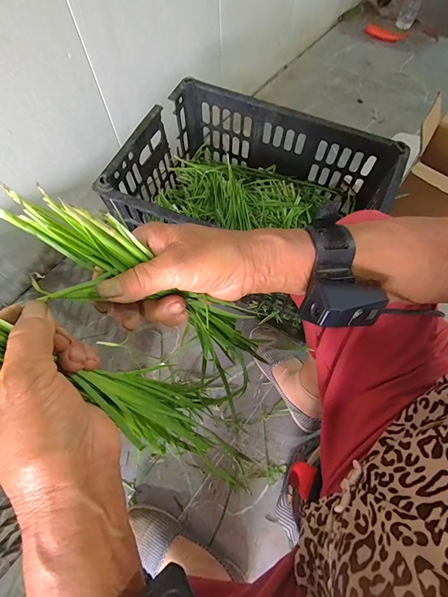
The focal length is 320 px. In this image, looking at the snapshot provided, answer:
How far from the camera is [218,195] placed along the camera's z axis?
690 millimetres

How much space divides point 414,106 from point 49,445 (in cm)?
137.6

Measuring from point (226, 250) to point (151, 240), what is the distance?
0.183 ft

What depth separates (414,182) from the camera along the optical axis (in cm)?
65.5

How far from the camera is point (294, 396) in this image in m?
0.591

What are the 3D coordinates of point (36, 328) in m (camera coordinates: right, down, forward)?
(-0.105, 0.017, 0.178)

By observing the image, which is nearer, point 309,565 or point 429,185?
point 309,565

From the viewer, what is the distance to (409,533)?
222 mm

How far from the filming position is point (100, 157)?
29.30 inches

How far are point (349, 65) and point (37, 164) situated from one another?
3.900 ft

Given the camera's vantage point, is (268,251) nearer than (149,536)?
Yes

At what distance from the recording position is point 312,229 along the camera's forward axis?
26.1 cm

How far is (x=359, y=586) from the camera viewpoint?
0.731 feet

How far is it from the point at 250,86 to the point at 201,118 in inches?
20.81

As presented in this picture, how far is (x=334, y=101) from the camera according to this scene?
1.095 metres

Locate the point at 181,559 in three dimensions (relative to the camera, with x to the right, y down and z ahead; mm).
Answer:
(-66, 411, 500)

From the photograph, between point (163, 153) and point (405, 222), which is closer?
point (405, 222)

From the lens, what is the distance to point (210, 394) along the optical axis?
66.0cm

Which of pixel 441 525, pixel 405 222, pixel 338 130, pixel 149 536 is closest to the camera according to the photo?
pixel 441 525

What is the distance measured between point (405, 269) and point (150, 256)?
0.693ft

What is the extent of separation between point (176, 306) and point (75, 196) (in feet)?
2.102

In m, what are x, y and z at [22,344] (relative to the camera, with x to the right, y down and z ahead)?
(-0.107, 0.024, 0.168)

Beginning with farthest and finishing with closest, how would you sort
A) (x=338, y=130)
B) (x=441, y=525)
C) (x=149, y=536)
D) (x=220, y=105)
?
(x=220, y=105) → (x=338, y=130) → (x=149, y=536) → (x=441, y=525)
